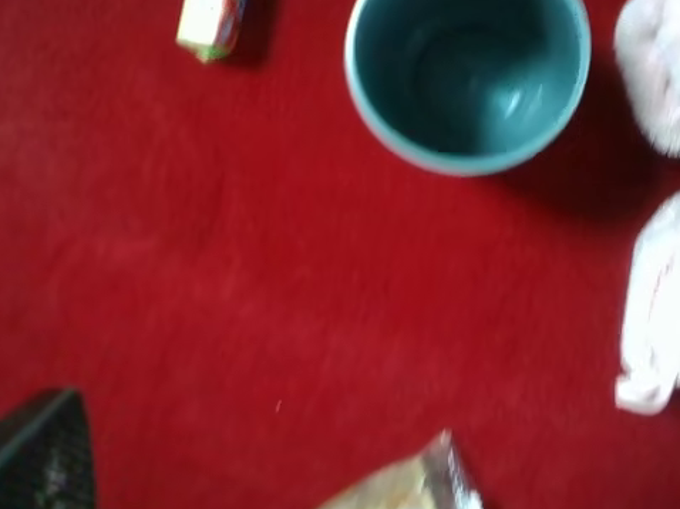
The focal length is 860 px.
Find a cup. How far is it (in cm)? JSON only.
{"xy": [470, 39], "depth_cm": 36.2}
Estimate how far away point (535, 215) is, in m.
0.370
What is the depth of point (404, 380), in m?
0.380
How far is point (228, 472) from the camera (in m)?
0.391
